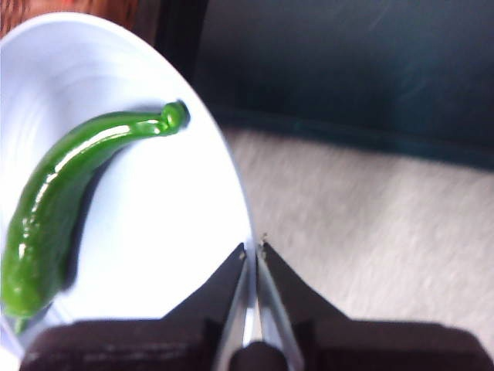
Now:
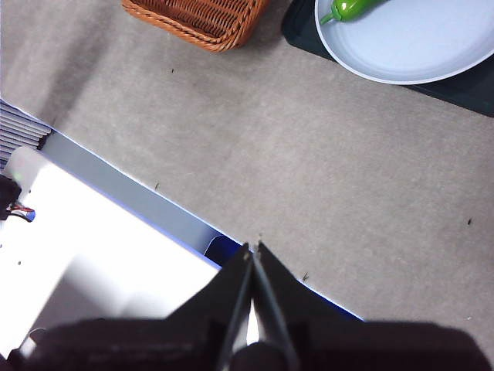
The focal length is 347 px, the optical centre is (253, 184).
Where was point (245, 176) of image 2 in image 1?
hidden
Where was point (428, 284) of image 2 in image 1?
out of view
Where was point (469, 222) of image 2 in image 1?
out of view
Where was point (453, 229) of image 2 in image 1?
out of view
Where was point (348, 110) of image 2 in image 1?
[276, 203]
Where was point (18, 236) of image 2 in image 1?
out of view
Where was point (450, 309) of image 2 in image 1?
out of view
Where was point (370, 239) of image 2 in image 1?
out of view
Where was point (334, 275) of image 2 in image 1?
out of view
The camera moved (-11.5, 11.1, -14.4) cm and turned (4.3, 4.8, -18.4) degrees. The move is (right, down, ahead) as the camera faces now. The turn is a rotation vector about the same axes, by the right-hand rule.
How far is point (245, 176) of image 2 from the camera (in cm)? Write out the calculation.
Match in image 1: hidden, so can't triangulate
Depth by eye ≈ 40.6 cm
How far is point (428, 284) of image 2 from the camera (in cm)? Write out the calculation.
Match in image 1: out of view, so can't triangulate
Depth by eye ≈ 32.1 cm
